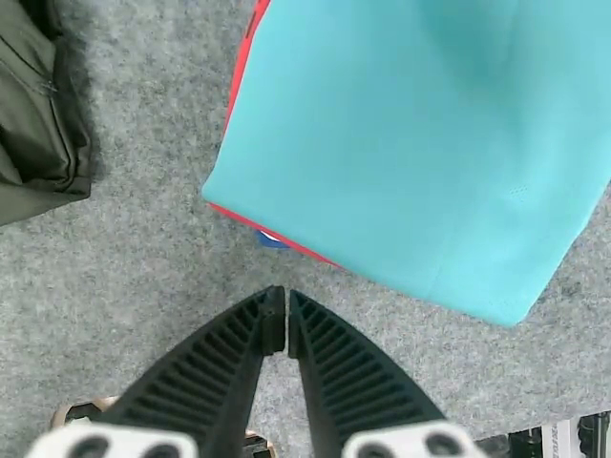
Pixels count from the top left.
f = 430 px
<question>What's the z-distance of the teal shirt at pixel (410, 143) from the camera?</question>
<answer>6.4 in</answer>
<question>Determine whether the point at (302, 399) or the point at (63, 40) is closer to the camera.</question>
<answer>The point at (63, 40)</answer>
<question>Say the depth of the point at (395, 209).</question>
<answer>6.7 in</answer>
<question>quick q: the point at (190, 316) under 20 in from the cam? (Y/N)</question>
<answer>Y</answer>
